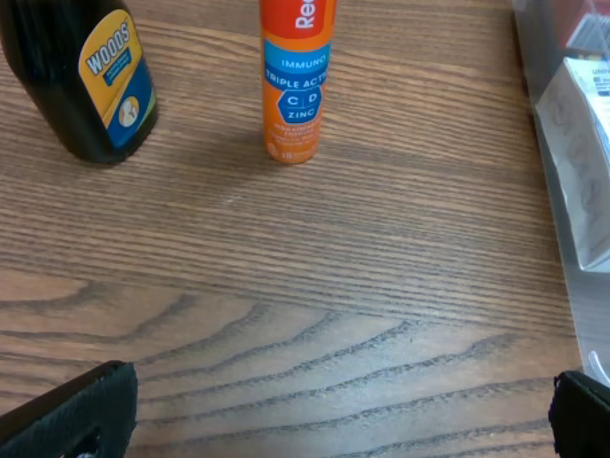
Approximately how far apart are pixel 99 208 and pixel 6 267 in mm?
42

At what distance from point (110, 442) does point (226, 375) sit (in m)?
0.084

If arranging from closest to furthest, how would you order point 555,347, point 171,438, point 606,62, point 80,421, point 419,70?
point 80,421 < point 171,438 < point 555,347 < point 606,62 < point 419,70

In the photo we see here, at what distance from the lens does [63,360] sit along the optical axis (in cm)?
17.1

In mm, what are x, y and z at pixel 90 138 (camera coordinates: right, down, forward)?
(-90, -38, 192)

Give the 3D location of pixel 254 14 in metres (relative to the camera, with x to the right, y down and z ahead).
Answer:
(-0.030, -0.132, 0.271)

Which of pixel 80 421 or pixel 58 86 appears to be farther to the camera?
pixel 58 86

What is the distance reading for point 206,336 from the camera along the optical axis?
178mm

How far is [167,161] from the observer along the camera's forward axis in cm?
21.6

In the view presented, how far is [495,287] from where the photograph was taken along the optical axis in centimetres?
19.4

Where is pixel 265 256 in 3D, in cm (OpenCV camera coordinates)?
(-1.7, 1.2, 19.6)

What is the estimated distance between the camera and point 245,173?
215 millimetres

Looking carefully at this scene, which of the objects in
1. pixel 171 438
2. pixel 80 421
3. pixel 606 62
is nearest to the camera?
pixel 80 421

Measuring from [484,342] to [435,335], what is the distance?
2.2cm

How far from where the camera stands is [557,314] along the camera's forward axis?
0.189m

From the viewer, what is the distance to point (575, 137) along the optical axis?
0.205m

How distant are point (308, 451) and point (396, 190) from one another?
12.4cm

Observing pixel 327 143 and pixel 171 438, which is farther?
pixel 327 143

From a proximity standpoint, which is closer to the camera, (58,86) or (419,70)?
(58,86)

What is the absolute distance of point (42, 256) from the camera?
0.190 meters

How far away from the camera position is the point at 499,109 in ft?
0.811

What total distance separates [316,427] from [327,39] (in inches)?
5.70

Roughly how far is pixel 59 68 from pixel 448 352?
184mm
